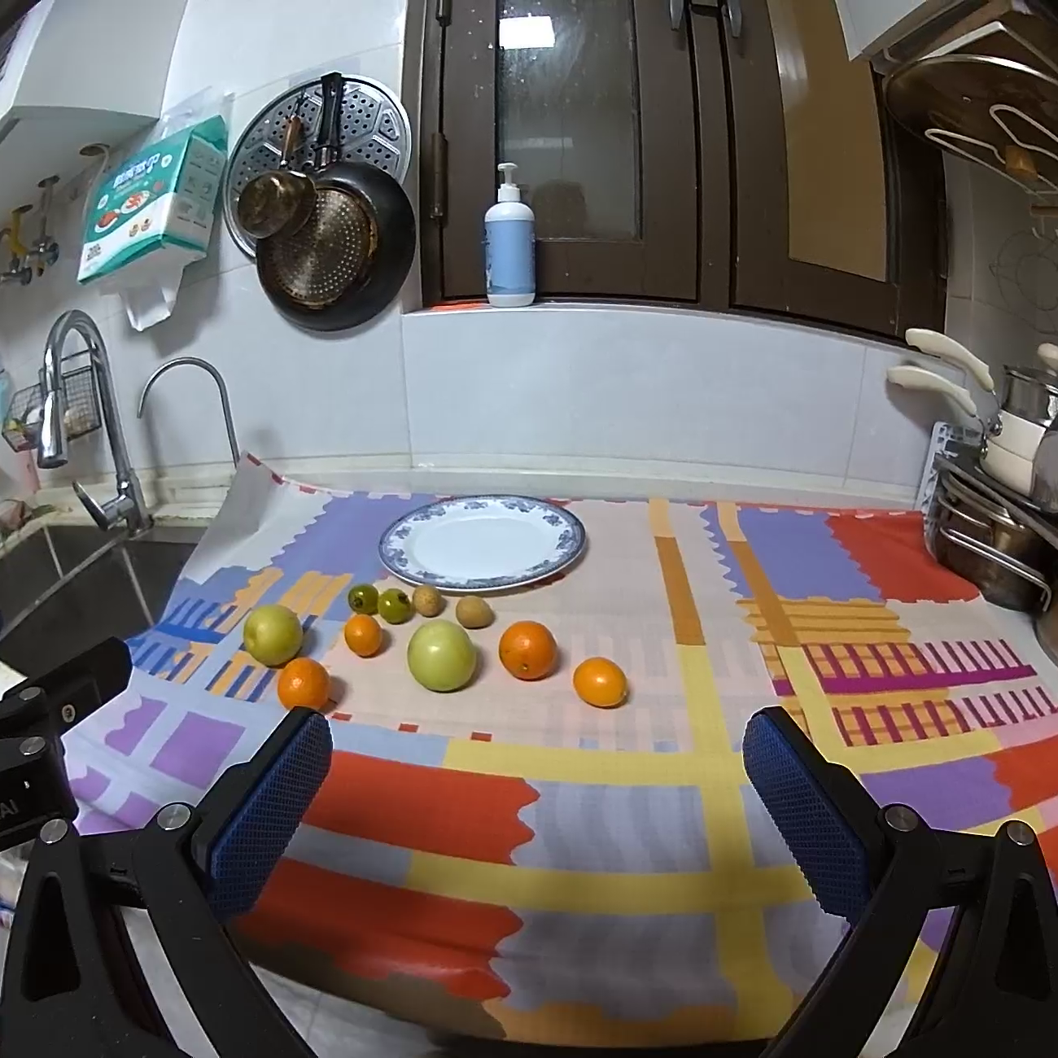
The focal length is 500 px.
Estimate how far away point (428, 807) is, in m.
0.26
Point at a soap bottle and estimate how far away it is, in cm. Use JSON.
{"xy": [510, 222], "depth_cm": 48.4}
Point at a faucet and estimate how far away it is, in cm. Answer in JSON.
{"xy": [125, 509], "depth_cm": 59.7}
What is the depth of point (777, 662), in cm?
36.3
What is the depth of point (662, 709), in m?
0.33
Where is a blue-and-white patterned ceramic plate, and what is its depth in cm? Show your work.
Location: (465, 541)
Edges: (379, 548), (585, 539)
Size in pixels = √((585 - 379)² + (548 - 539)²) = 206 px
True size ≈ 21.6 cm
Depth = focal length · true size / size in pixels = 500 · 21.6 / 206 = 52.4 cm
